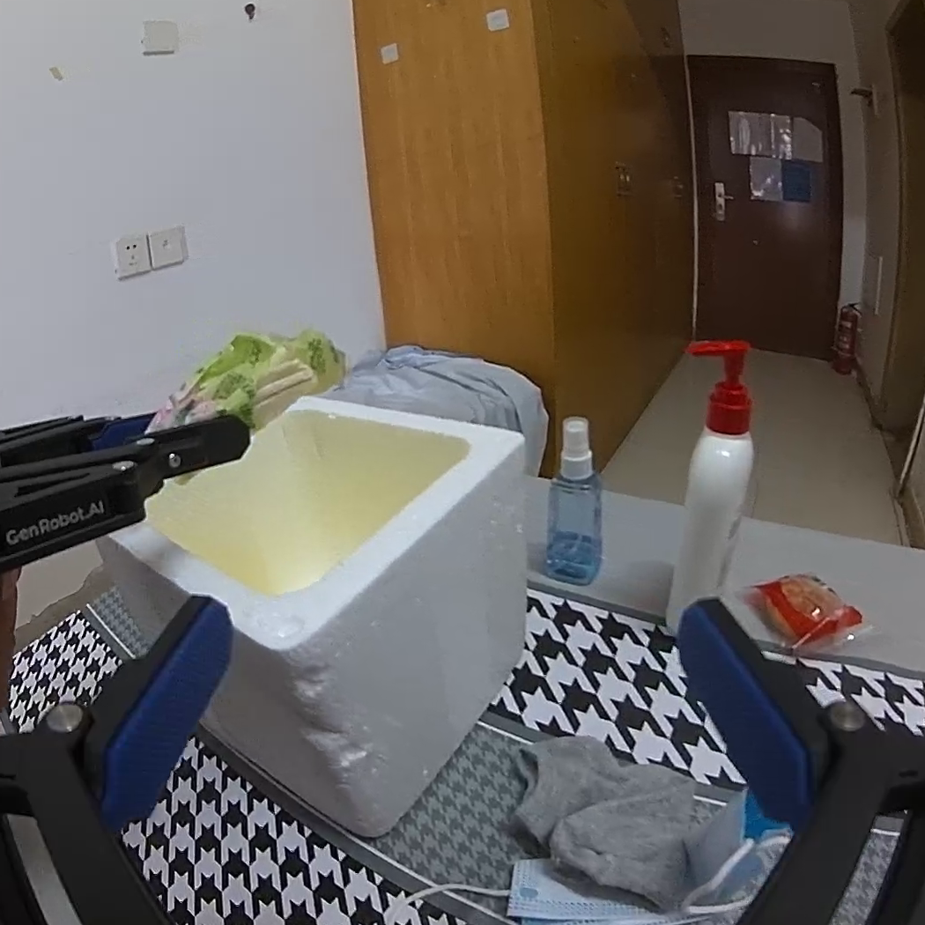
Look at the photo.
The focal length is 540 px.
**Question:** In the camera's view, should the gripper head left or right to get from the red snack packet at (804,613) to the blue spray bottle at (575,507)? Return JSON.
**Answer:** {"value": "left"}

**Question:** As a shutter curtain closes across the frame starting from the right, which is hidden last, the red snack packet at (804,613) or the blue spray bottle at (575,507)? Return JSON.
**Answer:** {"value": "the blue spray bottle"}

